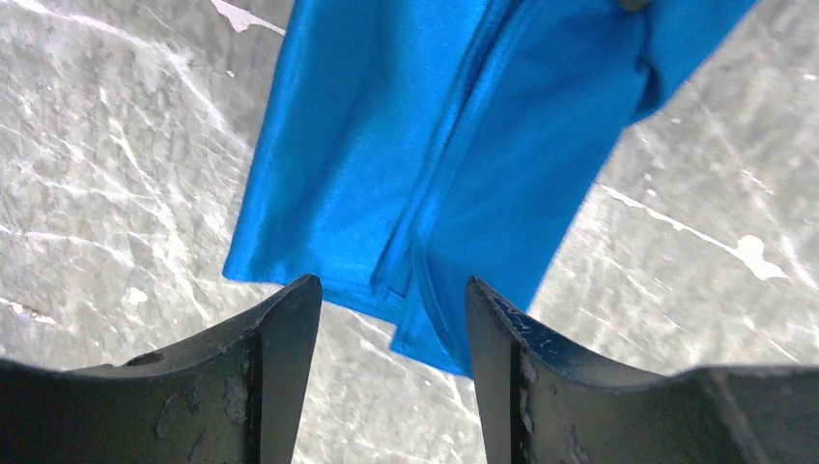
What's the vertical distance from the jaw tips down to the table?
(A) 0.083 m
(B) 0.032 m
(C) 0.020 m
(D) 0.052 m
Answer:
(A) 0.083 m
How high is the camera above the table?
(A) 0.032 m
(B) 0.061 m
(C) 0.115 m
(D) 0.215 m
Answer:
(D) 0.215 m
